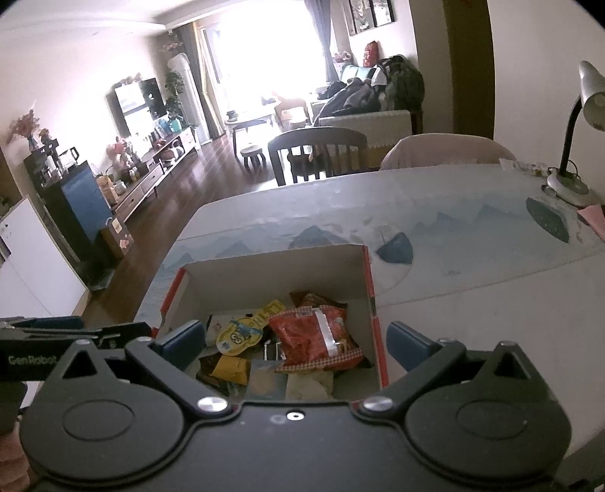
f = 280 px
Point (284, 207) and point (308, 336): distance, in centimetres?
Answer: roughly 44.6 cm
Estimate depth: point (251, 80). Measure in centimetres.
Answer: Around 417.9 cm.
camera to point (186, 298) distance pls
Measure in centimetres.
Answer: Depth: 40.1 cm.
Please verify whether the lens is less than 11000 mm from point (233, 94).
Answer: yes
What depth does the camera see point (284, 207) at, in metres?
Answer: Somewhere near 0.689 m.
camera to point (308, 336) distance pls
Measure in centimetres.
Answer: That's 29.9 cm.
